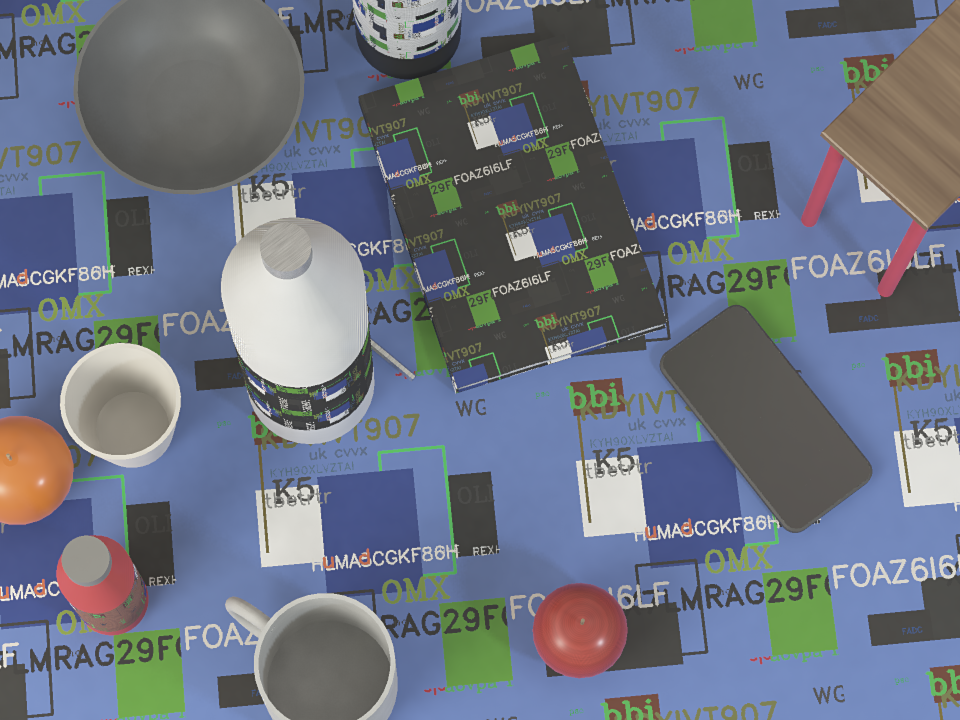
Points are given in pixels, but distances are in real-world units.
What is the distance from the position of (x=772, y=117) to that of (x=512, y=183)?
0.638 feet

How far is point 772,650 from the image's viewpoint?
6.064ft

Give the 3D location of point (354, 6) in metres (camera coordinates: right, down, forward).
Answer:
(-0.087, -0.245, 1.890)

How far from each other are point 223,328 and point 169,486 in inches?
4.64

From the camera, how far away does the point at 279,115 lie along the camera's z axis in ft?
6.305

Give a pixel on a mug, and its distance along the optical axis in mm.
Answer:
(321, 659), 1839 mm

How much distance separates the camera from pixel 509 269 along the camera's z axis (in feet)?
6.241

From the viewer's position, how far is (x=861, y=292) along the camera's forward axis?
6.284 ft

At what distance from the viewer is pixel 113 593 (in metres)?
1.742

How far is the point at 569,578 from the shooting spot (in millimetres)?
1860

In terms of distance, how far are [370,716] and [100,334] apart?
1.151ft

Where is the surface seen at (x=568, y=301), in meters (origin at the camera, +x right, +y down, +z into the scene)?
(0.061, -0.041, 1.897)

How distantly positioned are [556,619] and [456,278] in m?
0.258

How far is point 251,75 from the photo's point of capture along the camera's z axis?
6.382ft

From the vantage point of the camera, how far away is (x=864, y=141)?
68.52 inches
